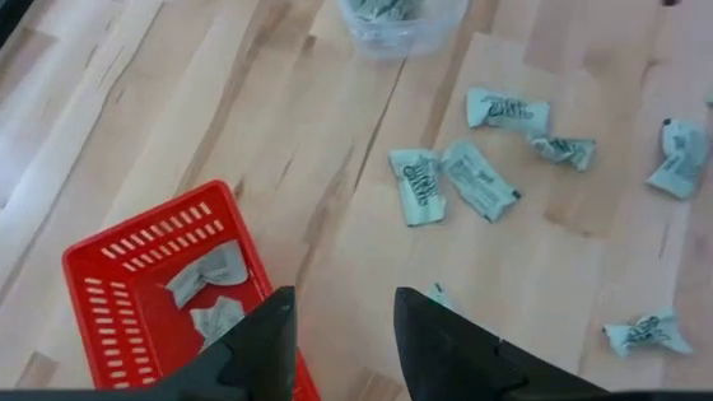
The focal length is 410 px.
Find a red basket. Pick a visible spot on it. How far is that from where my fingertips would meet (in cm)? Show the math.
Where the fingertips would meet: pixel (347, 305), depth ≈ 11.0 cm
Red basket: pixel (143, 339), depth ≈ 28.4 cm
Forward = object depth - fingertip depth = 28.4 - 11.0 = 17.4 cm
Right of the fingertips ≈ -12.5 cm
Down from the fingertips ≈ 5.4 cm
Distance = sqrt(forward^2 + right^2 + down^2) = sqrt(17.4^2 + (-12.5)^2 + 5.4^2) = 22.1 cm
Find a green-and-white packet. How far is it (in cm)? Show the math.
Location: (488, 192)
Edge pixels: (447, 149), (504, 209)
Apparent size = sqrt((504 - 447)^2 + (209 - 149)^2) = 83 px
Physical size ≈ 5.9 cm
Depth = focal length * physical size / apparent size = 410 * 5.9 / 83 = 29.1 cm
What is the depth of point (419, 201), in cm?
29.8
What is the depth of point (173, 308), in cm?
29.3
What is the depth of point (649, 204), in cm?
28.5
